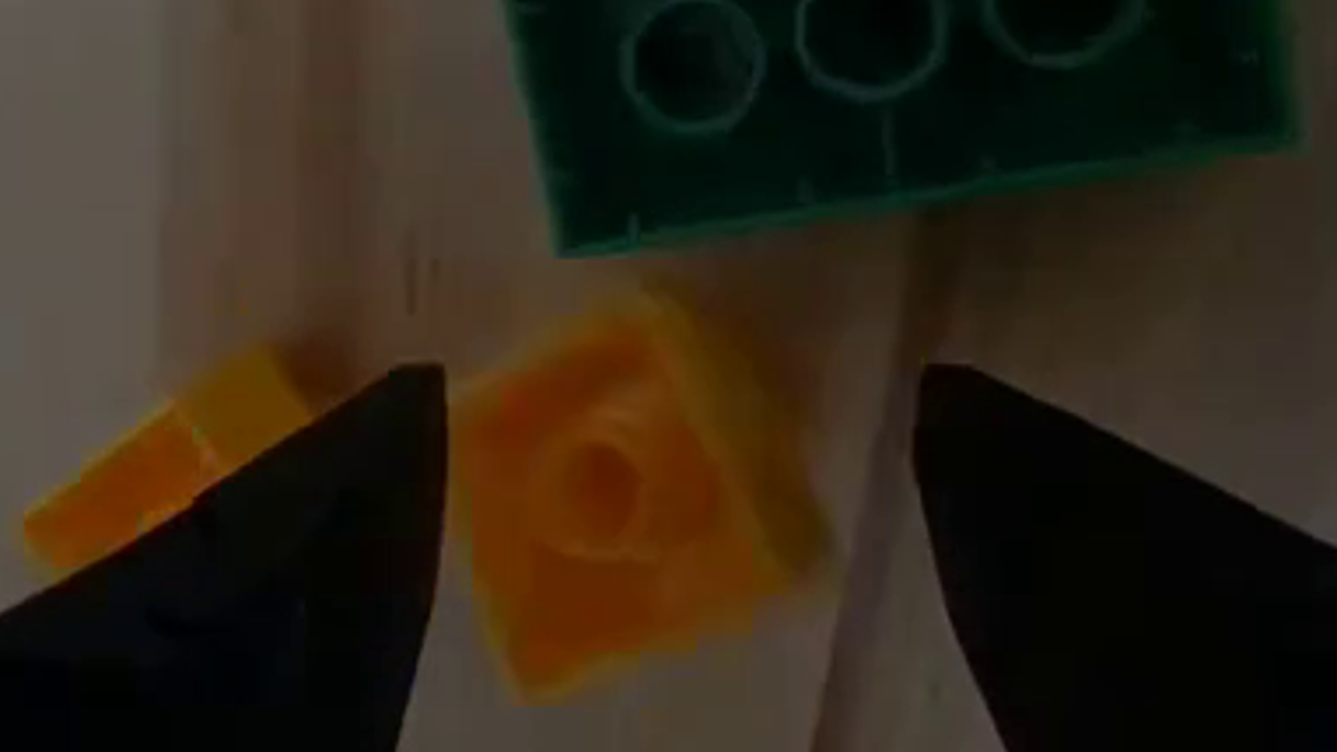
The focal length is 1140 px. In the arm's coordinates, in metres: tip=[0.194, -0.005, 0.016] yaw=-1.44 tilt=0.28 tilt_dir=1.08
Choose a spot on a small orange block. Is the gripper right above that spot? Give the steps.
Small orange block: at (628, 463)
Spot straight below the gripper: (708, 397)
Error right in the image ≈ -0.009 m
Error up in the image ≈ -0.008 m
Image right, in the arm's axes = (cos(yaw), sin(yaw)) = (cos(-1.44), sin(-1.44)) = (0.130, -0.991)
Image up, in the arm's axes = (-sin(yaw), cos(yaw)) = (0.991, 0.130)
Move = error right × image right + error up × image up = -0.009 × (0.130, -0.991) + (-0.008) × (0.991, 0.130) = (-0.009, 0.008) m
New position = tip + move = (0.194, -0.005) + (-0.009, 0.008) = (0.185, 0.003) m
Distance to move = √((-0.009)² + 0.008²) = 0.012 m
Lined up (within 0.02 m)? 0.012 < 0.02, so yes
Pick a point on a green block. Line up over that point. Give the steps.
Green block: at (939, 12)
Spot straight below the gripper: (708, 397)
Error right in the image ≈ 0.020 m
Error up in the image ≈ 0.039 m
Image right, in the arm's axes = (cos(yaw), sin(yaw)) = (cos(-1.44), sin(-1.44)) = (0.130, -0.991)
Image up, in the arm's axes = (-sin(yaw), cos(yaw)) = (0.991, 0.130)
Move = error right × image right + error up × image up = 0.020 × (0.130, -0.991) + 0.039 × (0.991, 0.130) = (0.041, -0.015) m
New position = tip + move = (0.194, -0.005) + (0.041, -0.015) = (0.235, -0.020) m
Distance to move = √(0.041² + (-0.015)²) = 0.044 m
Lined up before moving (within 0.02 m)? 0.044 ≥ 0.02, so no
